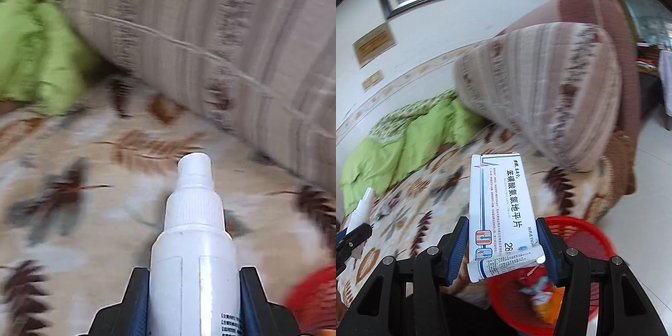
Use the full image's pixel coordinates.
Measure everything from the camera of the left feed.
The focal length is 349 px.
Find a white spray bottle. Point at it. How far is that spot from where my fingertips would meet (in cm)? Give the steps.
Where the fingertips would meet: pixel (194, 278), depth ≈ 13.1 cm
White spray bottle: pixel (195, 309), depth ≈ 9.5 cm
Ahead = object depth - fingertip depth = 9.5 - 13.1 = -3.6 cm
Right of the fingertips ≈ 0.0 cm
Down from the fingertips ≈ 0.0 cm
Straight-line distance = sqrt(ahead^2 + right^2 + down^2) = sqrt((-3.6)^2 + 0.0^2 + 0.0^2) = 3.6 cm
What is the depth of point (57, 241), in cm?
38.6
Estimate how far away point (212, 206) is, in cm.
12.3
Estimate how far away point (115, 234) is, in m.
0.401
